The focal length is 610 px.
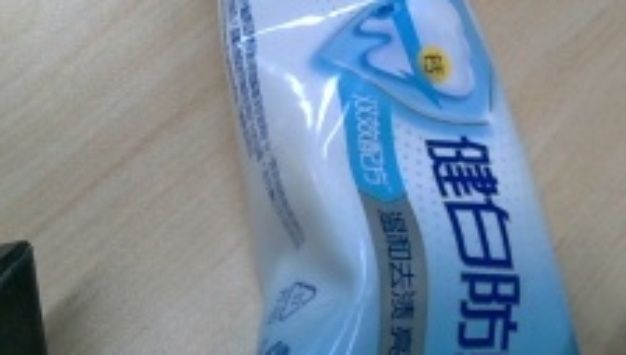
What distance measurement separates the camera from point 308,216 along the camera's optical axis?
0.288ft

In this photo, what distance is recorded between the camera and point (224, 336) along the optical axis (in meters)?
0.103

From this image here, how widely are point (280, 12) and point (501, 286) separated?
5.7 cm

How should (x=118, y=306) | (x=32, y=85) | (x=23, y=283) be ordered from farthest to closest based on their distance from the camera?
(x=32, y=85), (x=118, y=306), (x=23, y=283)

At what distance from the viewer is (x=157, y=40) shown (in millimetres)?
135

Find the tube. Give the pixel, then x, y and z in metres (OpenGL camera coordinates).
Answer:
(412, 169), at (0.014, 0.001, -0.090)

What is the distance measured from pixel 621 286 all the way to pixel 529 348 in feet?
0.116

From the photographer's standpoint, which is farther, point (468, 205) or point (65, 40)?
point (65, 40)

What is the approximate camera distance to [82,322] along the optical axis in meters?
0.102

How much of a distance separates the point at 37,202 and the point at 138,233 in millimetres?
21

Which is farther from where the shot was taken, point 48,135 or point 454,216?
point 48,135

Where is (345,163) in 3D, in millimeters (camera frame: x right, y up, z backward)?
(5, 2, -89)

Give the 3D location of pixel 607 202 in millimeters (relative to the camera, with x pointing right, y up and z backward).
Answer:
(57, -5, -120)

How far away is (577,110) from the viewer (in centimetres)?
13.1

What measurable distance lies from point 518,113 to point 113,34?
3.51 inches

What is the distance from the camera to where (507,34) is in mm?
140

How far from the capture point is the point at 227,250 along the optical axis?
0.363 feet

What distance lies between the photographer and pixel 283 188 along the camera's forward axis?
3.60 inches
